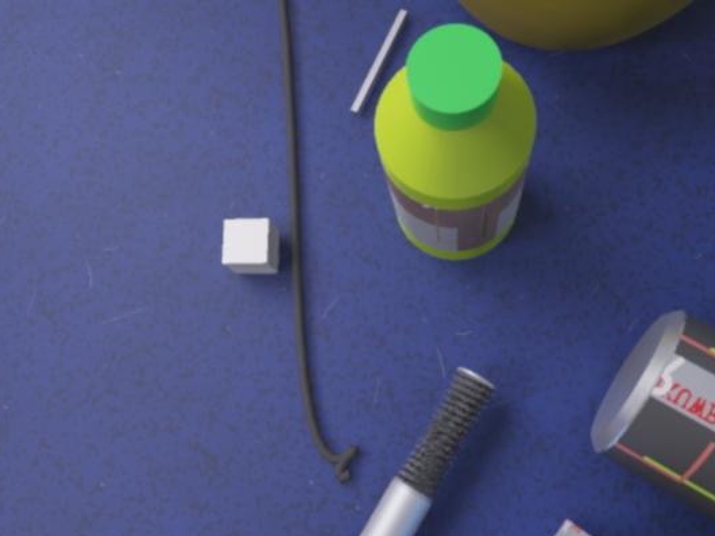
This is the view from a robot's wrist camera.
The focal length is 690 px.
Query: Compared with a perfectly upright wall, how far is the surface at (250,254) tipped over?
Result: 89 deg
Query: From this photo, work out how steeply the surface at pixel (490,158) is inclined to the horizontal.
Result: 56 deg
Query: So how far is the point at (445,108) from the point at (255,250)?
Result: 0.136 m
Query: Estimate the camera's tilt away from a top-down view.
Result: 17 deg
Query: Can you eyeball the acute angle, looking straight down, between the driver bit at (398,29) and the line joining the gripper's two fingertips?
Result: 63 deg
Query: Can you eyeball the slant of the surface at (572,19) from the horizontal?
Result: 82 deg
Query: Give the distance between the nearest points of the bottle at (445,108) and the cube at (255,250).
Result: 0.059 m
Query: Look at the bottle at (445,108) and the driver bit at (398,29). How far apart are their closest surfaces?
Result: 0.036 m
